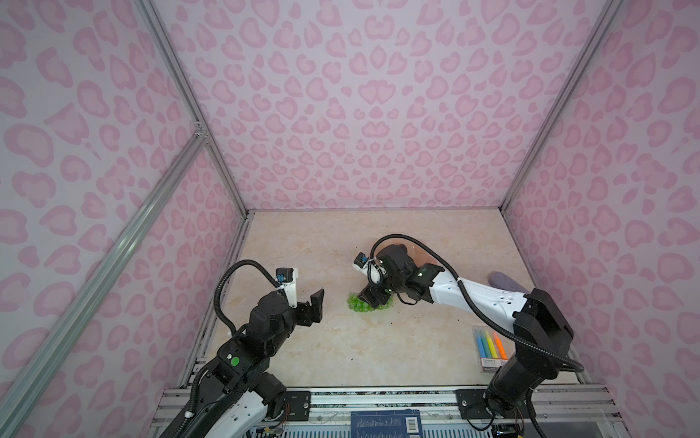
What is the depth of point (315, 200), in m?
1.233
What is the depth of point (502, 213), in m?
1.251
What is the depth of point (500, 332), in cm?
42.6
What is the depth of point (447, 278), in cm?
58.7
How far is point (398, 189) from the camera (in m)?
1.194
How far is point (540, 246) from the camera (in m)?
1.047
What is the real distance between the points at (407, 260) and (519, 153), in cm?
73.3
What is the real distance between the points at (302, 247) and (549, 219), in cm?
94.0
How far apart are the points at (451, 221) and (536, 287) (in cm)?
40.8
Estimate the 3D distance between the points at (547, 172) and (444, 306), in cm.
61.7
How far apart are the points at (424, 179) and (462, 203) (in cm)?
24.1
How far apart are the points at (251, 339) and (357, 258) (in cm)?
32.8
